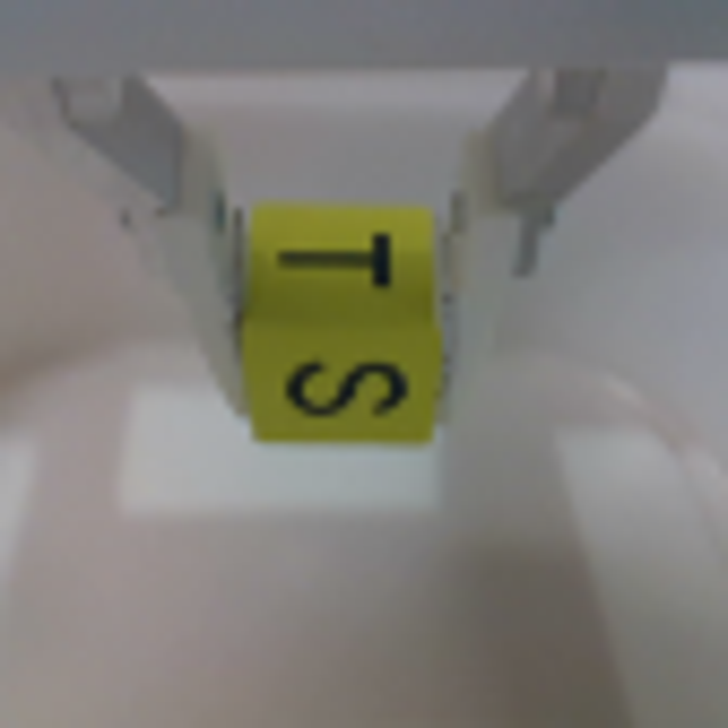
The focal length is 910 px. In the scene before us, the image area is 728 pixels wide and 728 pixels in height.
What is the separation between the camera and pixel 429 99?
27.2 cm

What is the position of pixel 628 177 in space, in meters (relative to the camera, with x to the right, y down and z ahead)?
(0.073, -0.054, 0.263)

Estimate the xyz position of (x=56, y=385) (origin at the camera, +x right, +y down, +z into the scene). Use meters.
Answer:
(-0.103, 0.007, 0.297)

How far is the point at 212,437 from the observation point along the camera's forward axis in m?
0.286

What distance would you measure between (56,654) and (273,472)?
0.255 ft

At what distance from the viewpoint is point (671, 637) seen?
25.5 centimetres

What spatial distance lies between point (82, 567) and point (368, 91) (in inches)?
6.40

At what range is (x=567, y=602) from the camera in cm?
26.0

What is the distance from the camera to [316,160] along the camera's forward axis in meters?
0.282

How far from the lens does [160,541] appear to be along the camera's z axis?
269 millimetres

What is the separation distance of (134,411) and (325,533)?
7.4 centimetres

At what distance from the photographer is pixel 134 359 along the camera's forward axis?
302 millimetres

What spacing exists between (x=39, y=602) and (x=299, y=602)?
0.073m

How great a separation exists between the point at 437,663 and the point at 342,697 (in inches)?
1.08

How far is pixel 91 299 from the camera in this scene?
294 millimetres

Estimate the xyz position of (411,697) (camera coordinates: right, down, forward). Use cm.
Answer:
(1.0, 8.9, 24.5)

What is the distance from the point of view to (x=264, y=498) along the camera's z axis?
275 millimetres

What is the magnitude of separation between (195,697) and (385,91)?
180 millimetres
